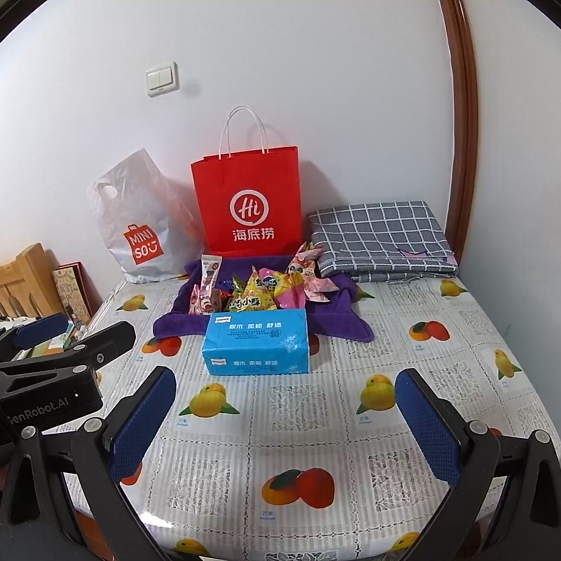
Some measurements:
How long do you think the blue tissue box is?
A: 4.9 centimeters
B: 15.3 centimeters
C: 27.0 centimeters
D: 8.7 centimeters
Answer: B
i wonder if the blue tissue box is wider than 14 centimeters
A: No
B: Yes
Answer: A
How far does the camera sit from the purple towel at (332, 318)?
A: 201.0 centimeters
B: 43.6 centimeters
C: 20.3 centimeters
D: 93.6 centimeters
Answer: B
